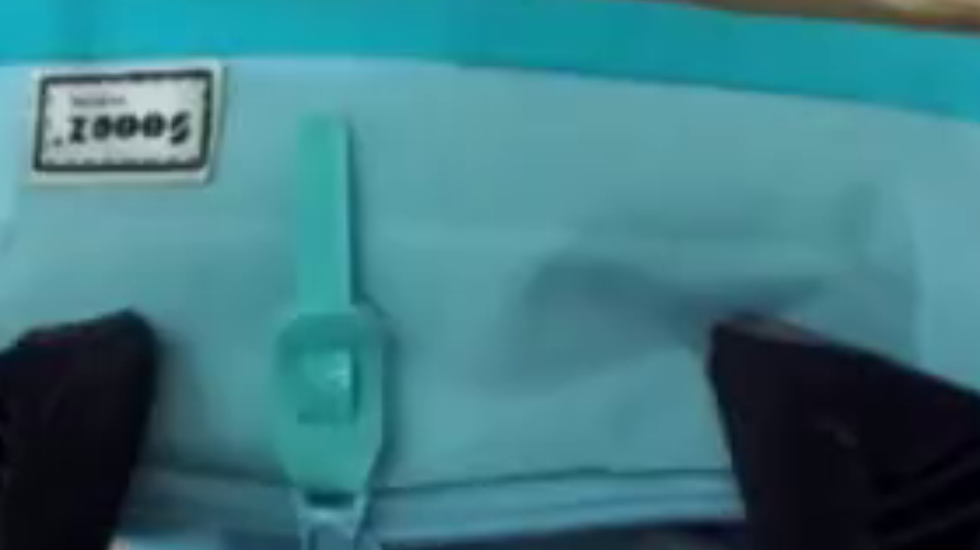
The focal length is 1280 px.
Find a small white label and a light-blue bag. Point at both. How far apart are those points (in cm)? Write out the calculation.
Small white label: at (124, 117), depth ~ 21.7 cm
Light-blue bag: at (428, 194), depth ~ 20.2 cm
Difference across the image ~ 5.3 cm
Depth difference = 21.7 - 20.2 = 1.5 cm
Distance = sqrt(difference across the image**2 + depth difference**2) = sqrt(5.3**2 + 1.5**2) = 5.5 cm
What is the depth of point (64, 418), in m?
0.18
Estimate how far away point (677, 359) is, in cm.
20.5
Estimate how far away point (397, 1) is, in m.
0.23
